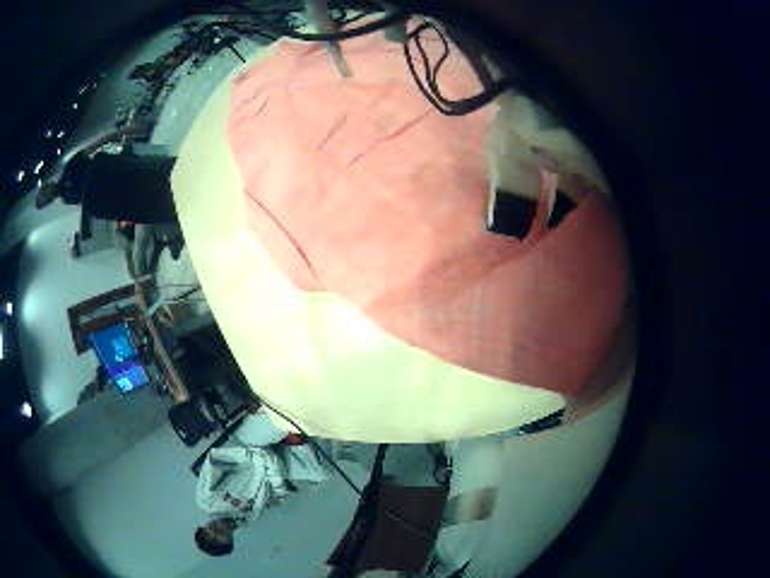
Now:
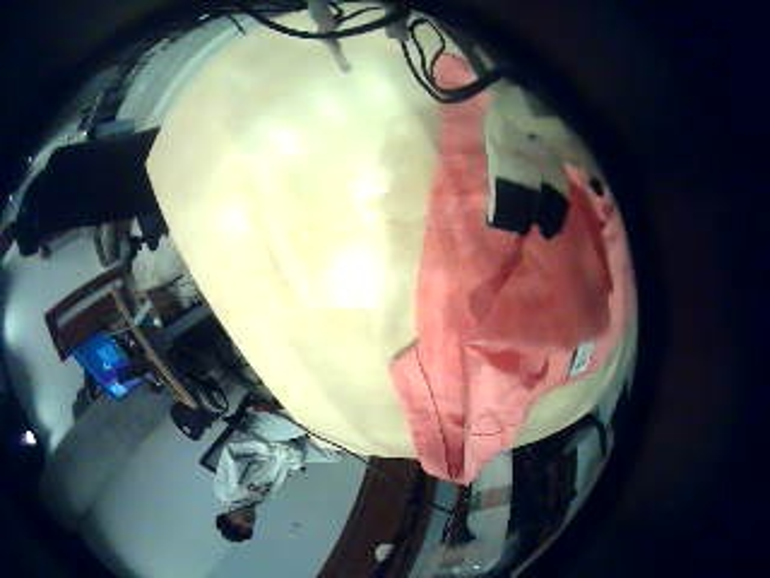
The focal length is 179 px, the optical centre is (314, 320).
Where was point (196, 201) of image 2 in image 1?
[193, 197]
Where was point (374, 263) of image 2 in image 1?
[266, 202]
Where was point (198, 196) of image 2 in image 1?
[194, 194]
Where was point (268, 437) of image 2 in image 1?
[248, 441]
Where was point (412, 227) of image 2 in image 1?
[280, 173]
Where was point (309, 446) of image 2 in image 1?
[292, 460]
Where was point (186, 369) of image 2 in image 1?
[194, 380]
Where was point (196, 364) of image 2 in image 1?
[203, 376]
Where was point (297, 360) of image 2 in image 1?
[240, 302]
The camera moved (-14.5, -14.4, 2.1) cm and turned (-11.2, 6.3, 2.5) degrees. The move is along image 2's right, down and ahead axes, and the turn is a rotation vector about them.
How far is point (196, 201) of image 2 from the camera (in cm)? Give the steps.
In image 1: (193, 197)
Lens distortion: too large to triangulate
Estimated depth: about 18.5 cm
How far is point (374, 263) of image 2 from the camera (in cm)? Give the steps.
In image 1: (266, 202)
Lens distortion: too large to triangulate
Estimated depth: about 14.7 cm
